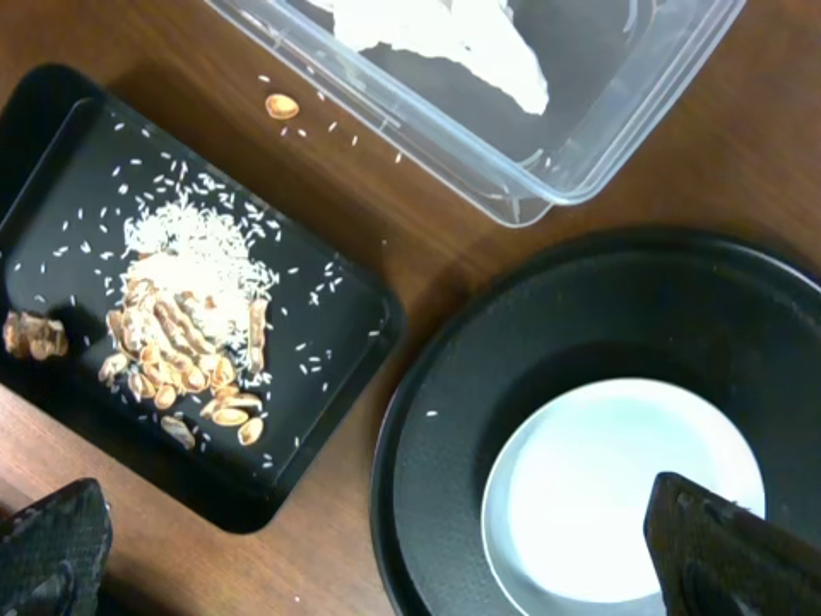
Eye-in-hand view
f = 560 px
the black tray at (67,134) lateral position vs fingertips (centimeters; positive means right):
-20.9
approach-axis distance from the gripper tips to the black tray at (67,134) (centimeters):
30.7
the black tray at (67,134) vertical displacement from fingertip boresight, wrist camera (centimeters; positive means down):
-1.6
